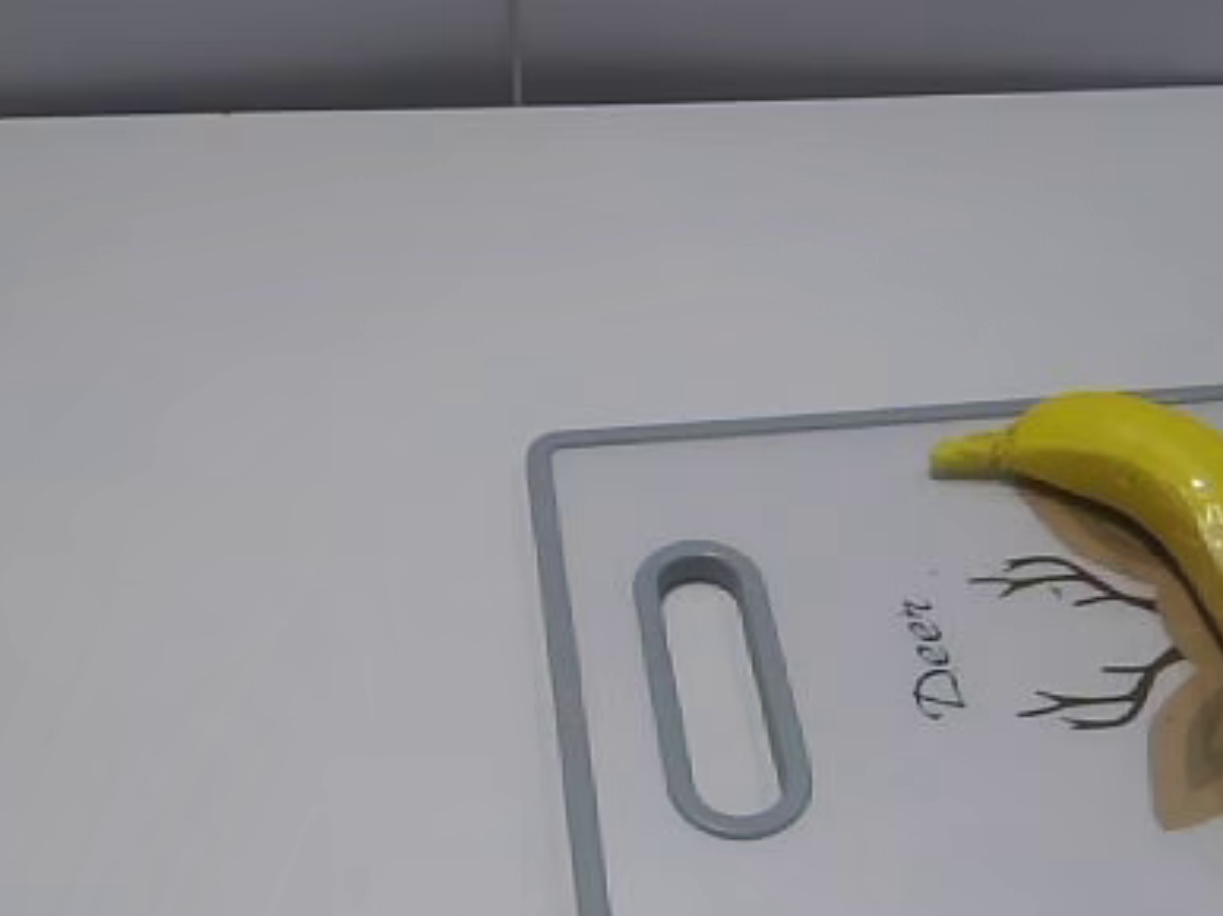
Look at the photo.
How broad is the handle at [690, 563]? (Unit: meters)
Measured across, the handle at [690, 563] comes to 0.039 m.
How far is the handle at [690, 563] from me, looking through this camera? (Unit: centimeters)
The estimated depth of the handle at [690, 563] from the camera is 47.7 cm.
